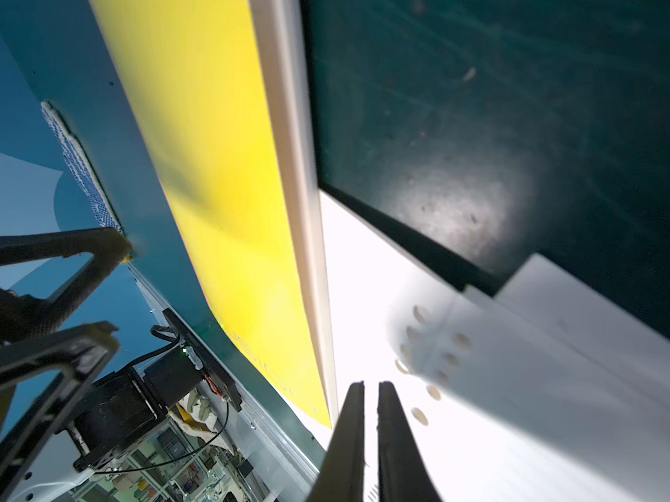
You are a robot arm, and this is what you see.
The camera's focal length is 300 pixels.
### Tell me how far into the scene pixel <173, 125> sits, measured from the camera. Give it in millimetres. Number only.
137

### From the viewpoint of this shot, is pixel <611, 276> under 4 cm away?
Nope.

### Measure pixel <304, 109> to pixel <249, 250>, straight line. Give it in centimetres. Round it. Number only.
8

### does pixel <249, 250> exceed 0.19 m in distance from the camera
Nope.

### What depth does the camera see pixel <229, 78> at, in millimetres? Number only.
91

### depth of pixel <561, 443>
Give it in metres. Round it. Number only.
0.07

